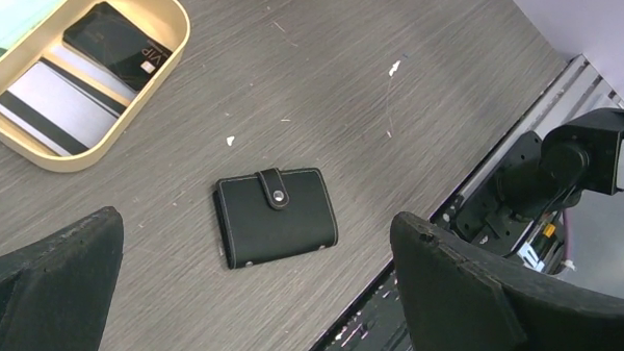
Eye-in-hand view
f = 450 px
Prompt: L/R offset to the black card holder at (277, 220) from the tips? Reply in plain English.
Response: Looks like 0.6 inches right.

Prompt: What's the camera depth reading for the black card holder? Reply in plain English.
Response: I'd estimate 15.8 inches.

